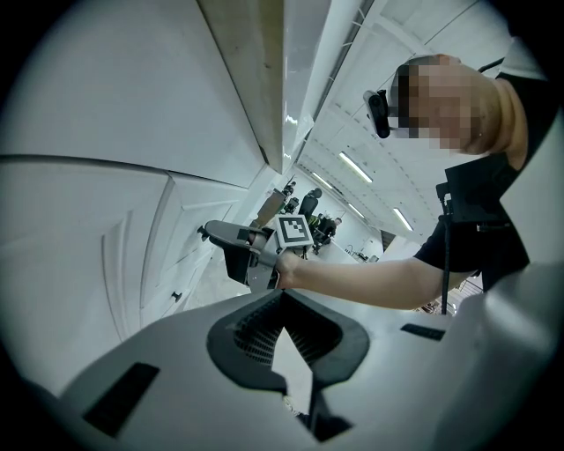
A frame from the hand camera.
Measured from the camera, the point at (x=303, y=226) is 0.25 m away.
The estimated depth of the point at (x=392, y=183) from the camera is 3.08 m.
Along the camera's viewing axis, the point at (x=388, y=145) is 2.11 m out.
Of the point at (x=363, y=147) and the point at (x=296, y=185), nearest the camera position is the point at (x=363, y=147).
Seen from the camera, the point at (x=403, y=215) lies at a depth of 3.59 m.
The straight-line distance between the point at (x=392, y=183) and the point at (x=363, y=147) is 1.39 m.
